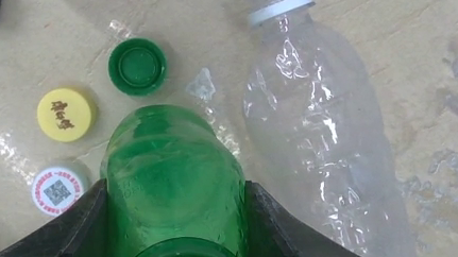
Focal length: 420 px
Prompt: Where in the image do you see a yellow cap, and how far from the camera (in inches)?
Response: (67, 110), 8.7 inches

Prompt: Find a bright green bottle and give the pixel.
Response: (177, 229)

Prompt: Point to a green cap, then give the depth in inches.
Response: (137, 66), 8.8 inches

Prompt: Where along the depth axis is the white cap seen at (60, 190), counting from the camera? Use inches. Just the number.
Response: 9.1

